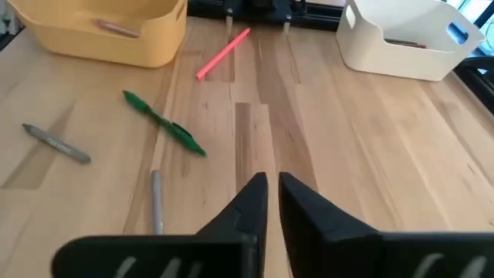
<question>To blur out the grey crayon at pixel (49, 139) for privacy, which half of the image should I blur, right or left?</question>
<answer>left</answer>
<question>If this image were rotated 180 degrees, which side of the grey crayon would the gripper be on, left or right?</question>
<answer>left</answer>
